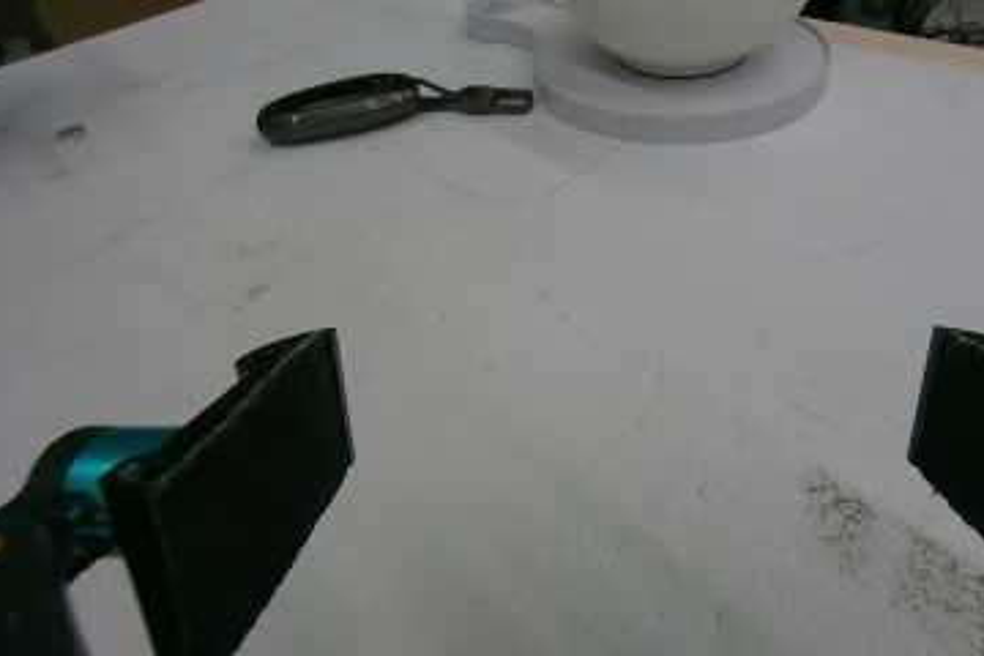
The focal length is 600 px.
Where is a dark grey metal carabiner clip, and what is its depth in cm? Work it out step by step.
Position in the image: (351, 105)
Opposite edges: (259, 118), (498, 87)
Size in pixels = √((498 − 259)² + (118 − 87)²) = 241 px
Real size ≈ 12.8 cm
Depth = focal length × real size ÷ size in pixels = 600 × 12.8 ÷ 241 = 31.9 cm
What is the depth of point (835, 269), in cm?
21.5
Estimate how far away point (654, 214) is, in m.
0.25
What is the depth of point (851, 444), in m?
0.17
